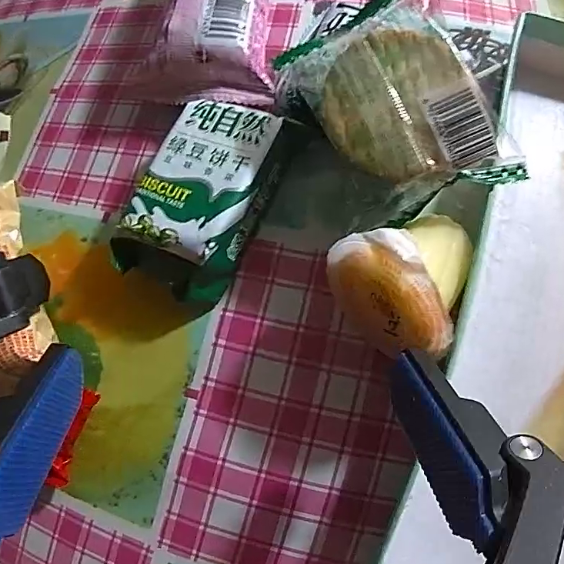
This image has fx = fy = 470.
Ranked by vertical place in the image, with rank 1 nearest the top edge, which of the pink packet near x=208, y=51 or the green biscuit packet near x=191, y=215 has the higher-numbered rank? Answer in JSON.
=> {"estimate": "the green biscuit packet"}
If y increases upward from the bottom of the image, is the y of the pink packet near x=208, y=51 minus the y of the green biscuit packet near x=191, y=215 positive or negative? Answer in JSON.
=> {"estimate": "positive"}
